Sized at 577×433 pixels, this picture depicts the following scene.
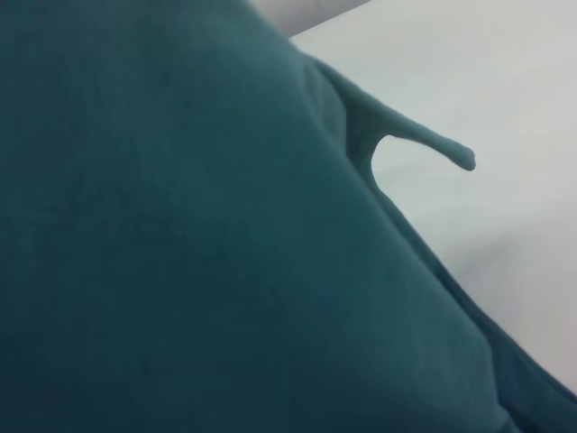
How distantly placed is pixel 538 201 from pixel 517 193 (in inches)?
0.53

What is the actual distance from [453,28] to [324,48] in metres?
0.125

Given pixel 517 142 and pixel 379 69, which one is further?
pixel 379 69

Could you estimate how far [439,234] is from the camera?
0.312 m

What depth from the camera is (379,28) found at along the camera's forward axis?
543mm

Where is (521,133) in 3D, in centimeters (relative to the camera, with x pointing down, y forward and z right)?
(-5.6, 35.5, 14.7)

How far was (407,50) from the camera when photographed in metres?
0.489

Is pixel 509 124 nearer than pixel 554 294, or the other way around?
pixel 554 294

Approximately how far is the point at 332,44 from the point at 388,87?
0.408 ft

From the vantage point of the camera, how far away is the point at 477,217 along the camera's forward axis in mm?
312

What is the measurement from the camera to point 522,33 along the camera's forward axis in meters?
0.448

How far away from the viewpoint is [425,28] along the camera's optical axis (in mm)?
511

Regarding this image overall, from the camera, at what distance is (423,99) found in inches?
16.59

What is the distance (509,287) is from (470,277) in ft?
0.065

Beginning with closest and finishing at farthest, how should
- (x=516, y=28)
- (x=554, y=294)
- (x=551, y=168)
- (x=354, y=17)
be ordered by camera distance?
(x=554, y=294)
(x=551, y=168)
(x=516, y=28)
(x=354, y=17)

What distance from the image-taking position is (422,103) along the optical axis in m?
0.418

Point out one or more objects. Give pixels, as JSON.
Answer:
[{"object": "blue shirt", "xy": [181, 234]}]

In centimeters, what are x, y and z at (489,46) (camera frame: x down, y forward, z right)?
(-14.2, 45.1, 16.0)
